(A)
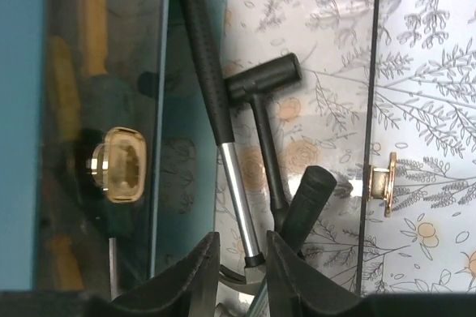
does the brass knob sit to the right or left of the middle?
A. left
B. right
B.

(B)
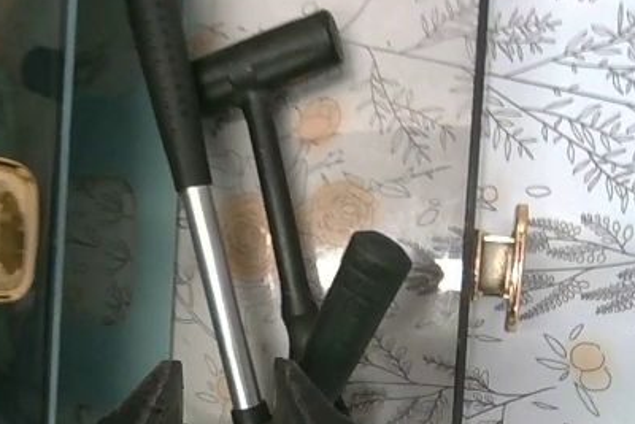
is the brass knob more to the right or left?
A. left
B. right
B.

